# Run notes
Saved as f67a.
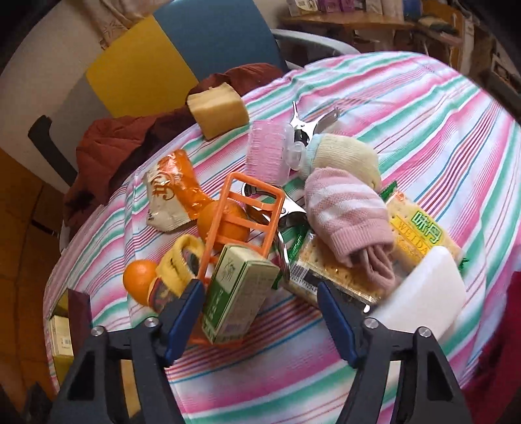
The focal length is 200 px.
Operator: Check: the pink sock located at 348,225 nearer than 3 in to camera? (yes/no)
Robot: no
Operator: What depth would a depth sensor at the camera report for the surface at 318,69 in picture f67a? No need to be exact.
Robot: Depth: 11 in.
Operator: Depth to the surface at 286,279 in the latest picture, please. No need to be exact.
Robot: The depth is 6 in.
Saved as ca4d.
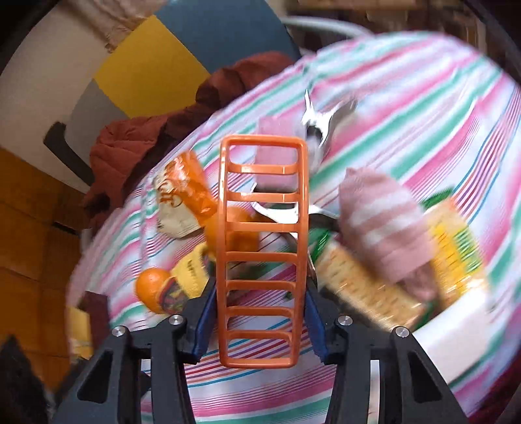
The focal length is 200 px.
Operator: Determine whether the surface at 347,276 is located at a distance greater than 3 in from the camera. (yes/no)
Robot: yes
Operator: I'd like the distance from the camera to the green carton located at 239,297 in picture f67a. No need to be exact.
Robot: About 5 in.
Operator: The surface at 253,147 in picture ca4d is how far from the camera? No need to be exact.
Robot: I'd say 9 in.
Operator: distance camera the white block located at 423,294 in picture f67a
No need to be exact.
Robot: Its depth is about 4 in.
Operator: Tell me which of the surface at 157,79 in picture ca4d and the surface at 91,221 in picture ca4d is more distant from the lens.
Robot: The surface at 157,79 in picture ca4d is deeper.
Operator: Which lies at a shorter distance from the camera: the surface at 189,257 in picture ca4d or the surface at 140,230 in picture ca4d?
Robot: The surface at 189,257 in picture ca4d, by the look of it.
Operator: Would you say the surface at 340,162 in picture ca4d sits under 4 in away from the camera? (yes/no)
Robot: no
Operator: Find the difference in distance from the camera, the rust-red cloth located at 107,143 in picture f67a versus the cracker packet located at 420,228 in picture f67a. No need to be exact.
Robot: Close to 8 in.
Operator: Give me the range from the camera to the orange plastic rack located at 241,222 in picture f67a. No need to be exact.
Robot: Around 6 in.
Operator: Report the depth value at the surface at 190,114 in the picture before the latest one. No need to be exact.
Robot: Maybe 14 in.
